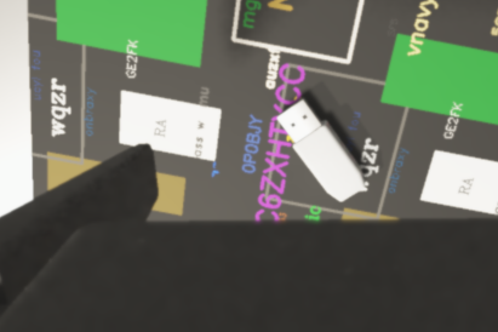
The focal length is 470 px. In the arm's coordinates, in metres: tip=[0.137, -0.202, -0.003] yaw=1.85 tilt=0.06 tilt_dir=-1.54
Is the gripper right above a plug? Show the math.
Plug: pixel (322, 150)
Where the gripper would land: (340, 116)
Error right in the picture ≈ -0.006 m
Error up in the picture ≈ -0.011 m
Picture right, in the arm's axes = (cos(yaw), sin(yaw)) = (cos(1.85), sin(1.85)) = (-0.276, 0.961)
Picture up, in the arm's axes = (-sin(yaw), cos(yaw)) = (-0.961, -0.276)
Move = error right · picture right + error up · picture up = -0.006 · (-0.276, 0.961) + (-0.011) · (-0.961, -0.276) = (0.012, -0.003) m
Goal = tip + move = (0.137, -0.202) + (0.012, -0.003) = (0.149, -0.205) m
Length of the move = √(0.012² + (-0.003)²) = 0.012 m
Lined up (within 0.02 m)? 0.012 < 0.02, so yes
